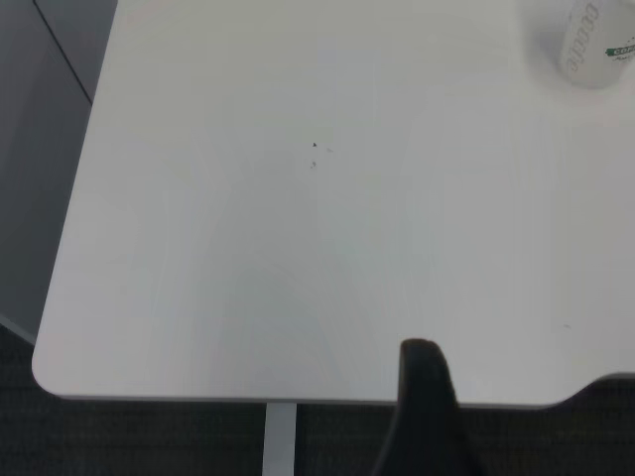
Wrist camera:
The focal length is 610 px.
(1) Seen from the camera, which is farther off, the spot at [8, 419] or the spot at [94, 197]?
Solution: The spot at [8, 419].
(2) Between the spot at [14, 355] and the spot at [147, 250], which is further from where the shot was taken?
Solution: The spot at [14, 355].
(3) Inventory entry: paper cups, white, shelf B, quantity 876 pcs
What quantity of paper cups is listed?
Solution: 876 pcs
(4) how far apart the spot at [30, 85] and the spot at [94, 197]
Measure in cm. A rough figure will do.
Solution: 46 centimetres.
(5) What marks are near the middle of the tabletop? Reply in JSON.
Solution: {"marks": "a few small dark specks"}
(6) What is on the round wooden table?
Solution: The table isn't round or wooden; it's a white one with straight edges, and a white cup-like object sits on it.
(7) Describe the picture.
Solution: A mostly bare white tabletop seen from above, with a pale cup-like object partly in view at the top right, dark gripper fingers at the bottom, and a dark floor beyond the edge.
